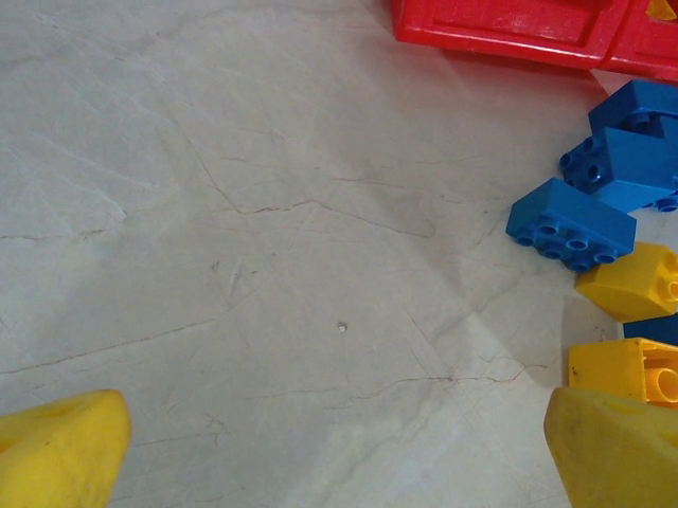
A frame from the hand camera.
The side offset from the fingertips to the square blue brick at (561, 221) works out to 10.5cm right.
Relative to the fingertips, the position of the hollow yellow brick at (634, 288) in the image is higher.
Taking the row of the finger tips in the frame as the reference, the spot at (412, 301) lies above it.
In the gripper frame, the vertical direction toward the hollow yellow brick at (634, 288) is down.
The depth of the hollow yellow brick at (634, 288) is 19.5cm.
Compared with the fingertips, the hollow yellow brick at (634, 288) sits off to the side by 14.2cm right.
